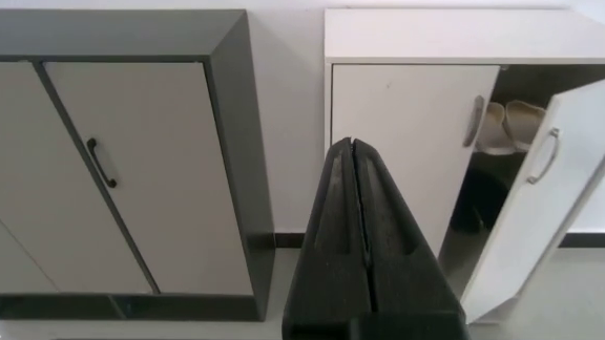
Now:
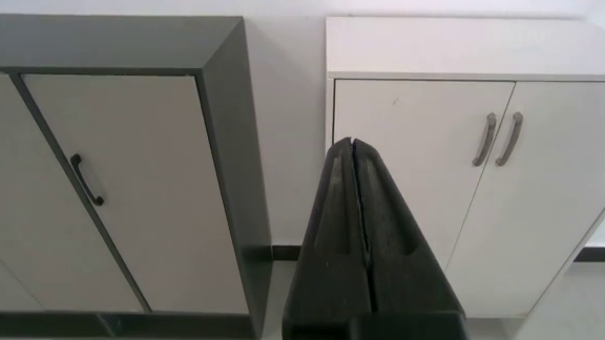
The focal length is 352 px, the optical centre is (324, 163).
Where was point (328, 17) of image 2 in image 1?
[327, 9]
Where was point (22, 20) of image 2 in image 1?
[38, 14]
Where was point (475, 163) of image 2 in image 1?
[465, 144]
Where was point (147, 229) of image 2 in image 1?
[157, 211]
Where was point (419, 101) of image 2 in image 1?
[411, 85]
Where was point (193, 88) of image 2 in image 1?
[201, 75]
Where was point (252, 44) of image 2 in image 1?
[255, 36]
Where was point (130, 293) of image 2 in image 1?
[140, 274]
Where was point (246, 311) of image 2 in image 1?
[250, 292]
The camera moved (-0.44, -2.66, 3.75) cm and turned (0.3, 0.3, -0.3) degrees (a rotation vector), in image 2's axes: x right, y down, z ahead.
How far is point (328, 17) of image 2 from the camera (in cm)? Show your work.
In image 1: (327, 9)
Lens distortion: small
Corrected for the turn = (327, 9) rotated by (-0.3, -0.3, 0.3) degrees = (326, 11)
Shift in y = 11 − 17 = -6 px, too small to triangulate
Estimated depth ≈ 67.0 cm
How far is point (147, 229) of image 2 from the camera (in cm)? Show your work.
In image 1: (157, 211)
Lens distortion: small
Corrected for the turn = (157, 211) rotated by (-0.3, -0.3, 0.3) degrees = (154, 212)
Shift in y = 212 − 229 = -17 px
Pixels from centre = 212 − 163 = 49 px
Depth = (focal length × move down − pixels from centre × move ahead) / shift = (352 × (-2.66) − 49 × 3.75) / (-17) = (-936.32 − 183.75) / (-17) = -1120.07 / (-17) = 65.9 cm
